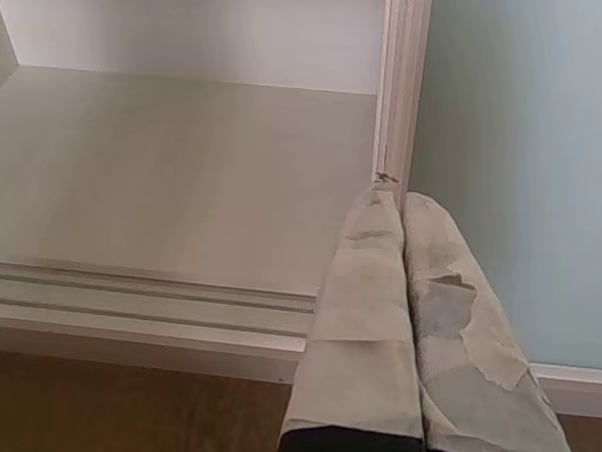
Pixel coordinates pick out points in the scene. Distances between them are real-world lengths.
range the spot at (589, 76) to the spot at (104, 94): 0.891 meters.
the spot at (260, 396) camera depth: 0.862 meters.
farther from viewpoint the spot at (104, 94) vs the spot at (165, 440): The spot at (104, 94).
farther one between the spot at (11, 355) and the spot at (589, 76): The spot at (11, 355).
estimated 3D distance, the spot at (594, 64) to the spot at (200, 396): 0.615 meters.
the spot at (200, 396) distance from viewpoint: 0.863 meters.
